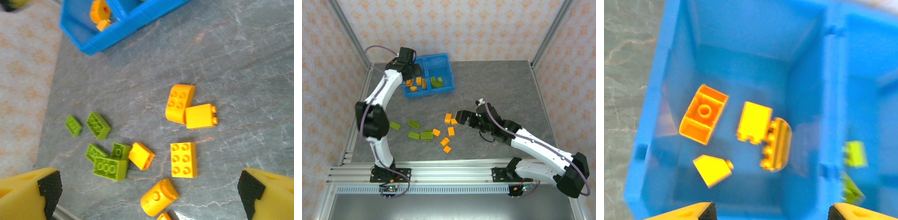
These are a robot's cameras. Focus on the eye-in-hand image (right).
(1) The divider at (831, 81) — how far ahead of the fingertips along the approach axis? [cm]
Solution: Approx. 13cm.
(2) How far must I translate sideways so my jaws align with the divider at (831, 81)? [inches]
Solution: 2in to the right.
